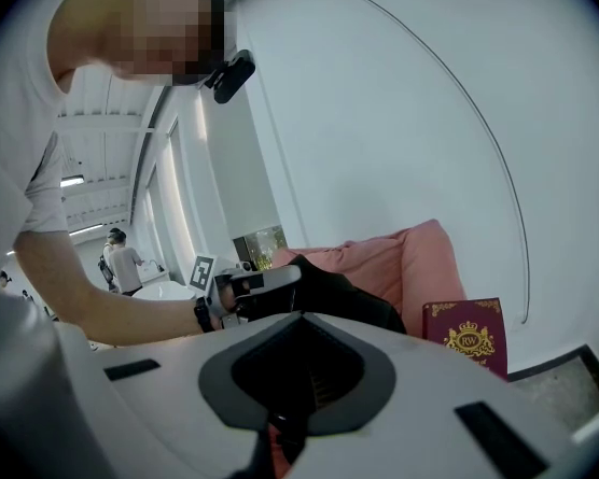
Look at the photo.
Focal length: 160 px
1. Roughly how much farther back than the spot at <442, 230> is the spot at <318, 257>?
About 0.231 m
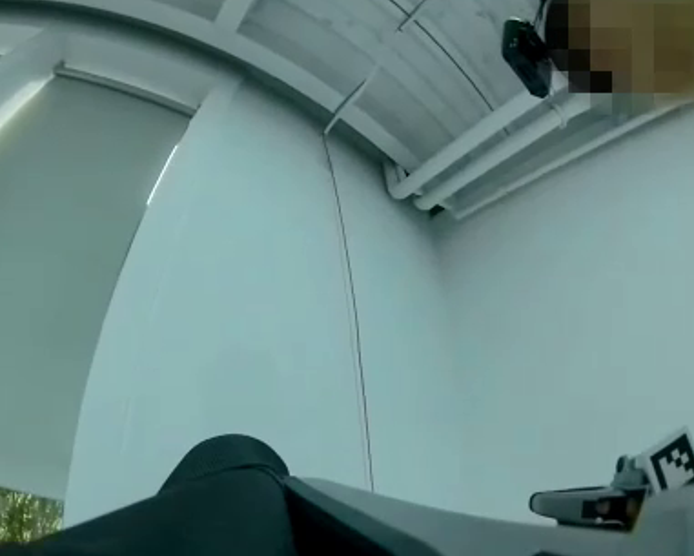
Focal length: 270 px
2. Roughly how much farther back than the spot at <128, 401> is the spot at <487, 358>?
About 0.939 m
